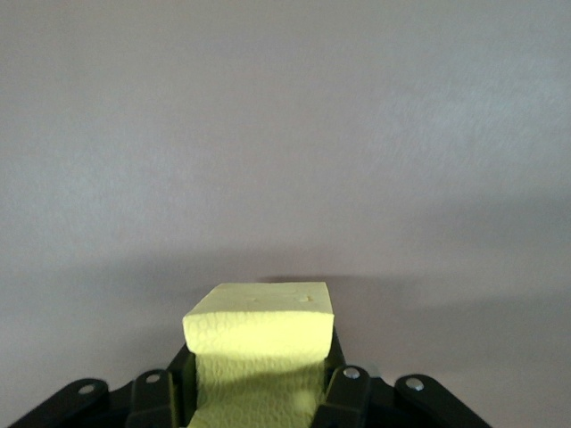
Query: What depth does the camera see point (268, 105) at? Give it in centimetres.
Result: 21.4
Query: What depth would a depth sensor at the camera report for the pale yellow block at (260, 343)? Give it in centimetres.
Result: 12.6
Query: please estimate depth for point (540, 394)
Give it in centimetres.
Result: 20.1
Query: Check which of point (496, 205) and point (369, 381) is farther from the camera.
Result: point (496, 205)
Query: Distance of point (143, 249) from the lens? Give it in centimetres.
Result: 22.8
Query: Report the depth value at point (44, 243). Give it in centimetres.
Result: 23.7
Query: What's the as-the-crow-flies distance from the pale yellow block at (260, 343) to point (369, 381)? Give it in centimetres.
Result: 4.0
